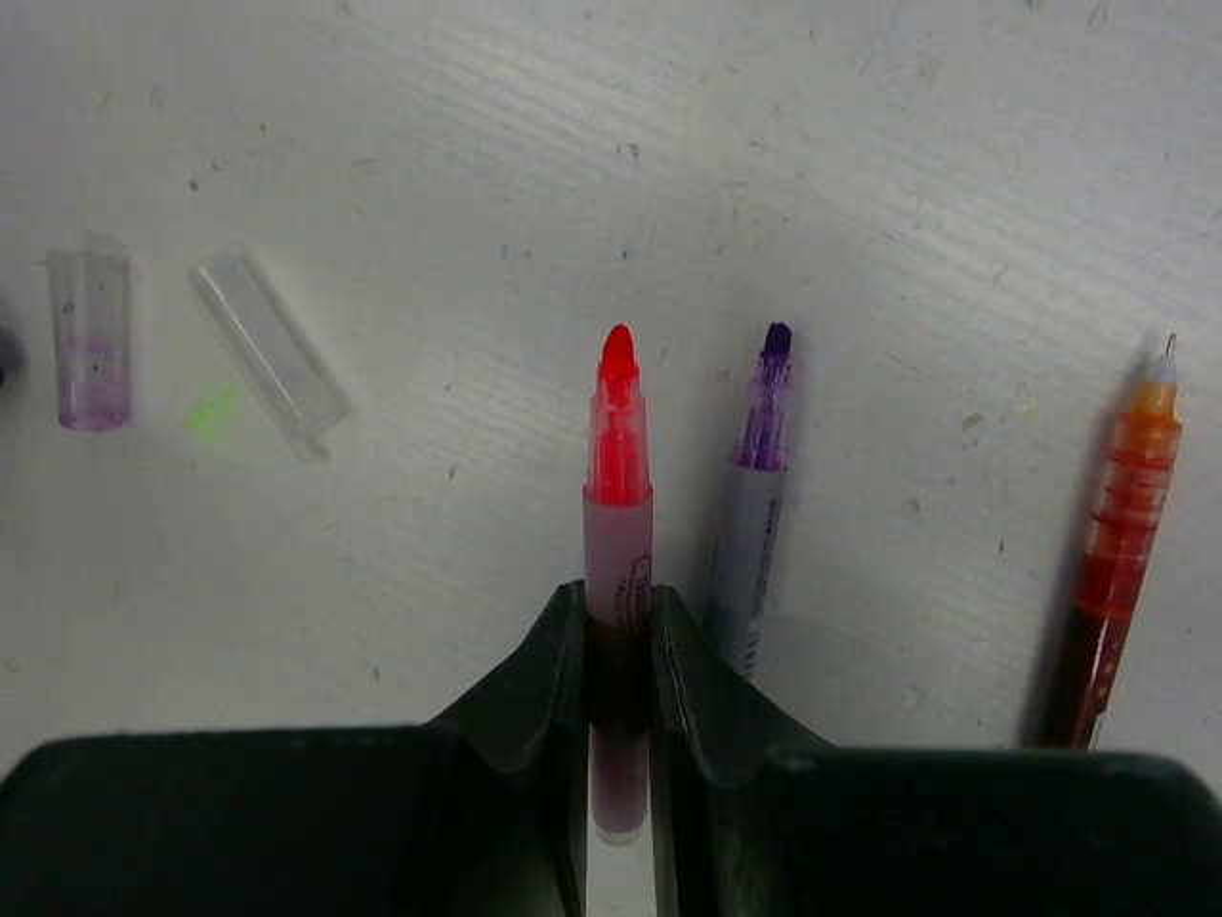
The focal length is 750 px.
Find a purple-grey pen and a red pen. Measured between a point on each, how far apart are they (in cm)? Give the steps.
Purple-grey pen: pixel (753, 491), depth ≈ 13.4 cm
Red pen: pixel (617, 495), depth ≈ 12.8 cm
Offset in the image plane ≈ 2.4 cm
Depth offset = 13.4 - 12.8 = 0.6 cm
Distance = sqrt(offset in the image plane^2 + depth offset^2) = sqrt(2.4^2 + 0.6^2) = 2.5 cm
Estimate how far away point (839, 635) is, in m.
0.146
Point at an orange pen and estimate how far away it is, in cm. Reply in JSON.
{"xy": [1127, 514], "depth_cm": 12.3}
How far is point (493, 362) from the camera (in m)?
0.150
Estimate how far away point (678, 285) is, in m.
0.138
